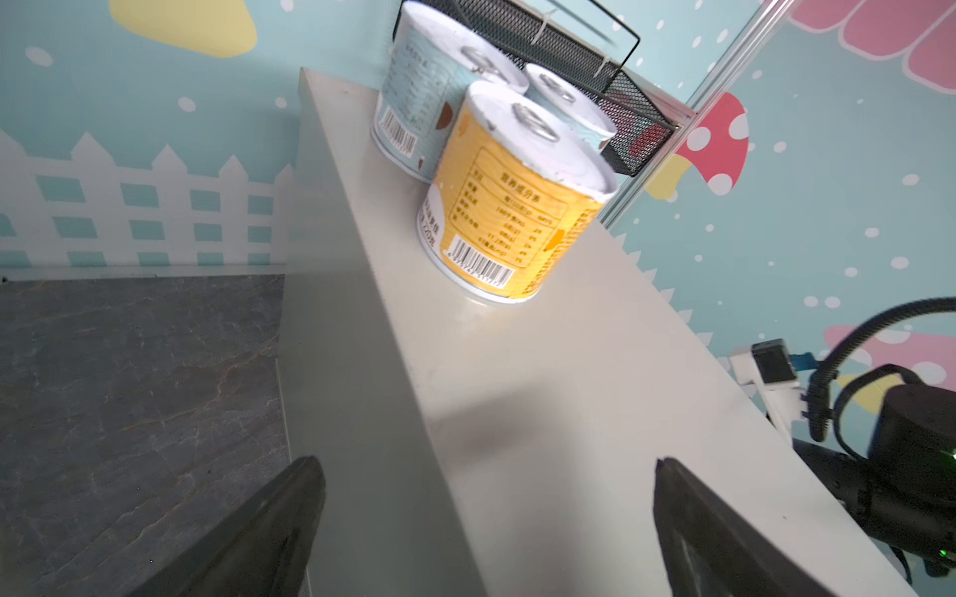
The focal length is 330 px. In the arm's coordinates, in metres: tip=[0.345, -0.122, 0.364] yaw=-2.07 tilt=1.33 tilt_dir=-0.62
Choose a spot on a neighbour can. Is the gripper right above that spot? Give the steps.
Neighbour can: at (552, 92)
Going straight down, the gripper lands at: (473, 488)
Error right in the picture ~ 0.024 m
Error up in the picture ~ 0.207 m
Picture right, in the arm's axes = (cos(yaw), sin(yaw)) = (cos(-2.07), sin(-2.07)) = (-0.479, -0.878)
Picture up, in the arm's axes = (-sin(yaw), cos(yaw)) = (0.878, -0.479)
Move = error right * picture right + error up * picture up = 0.024 * (-0.479, -0.878) + 0.207 * (0.878, -0.479) = (0.170, -0.120) m
New position = tip + move = (0.345, -0.122) + (0.170, -0.120) = (0.515, -0.242) m
Length of the move = sqrt(0.170**2 + (-0.120)**2) = 0.208 m
Lined up (within 0.02 m)? 0.208 >= 0.02, so no
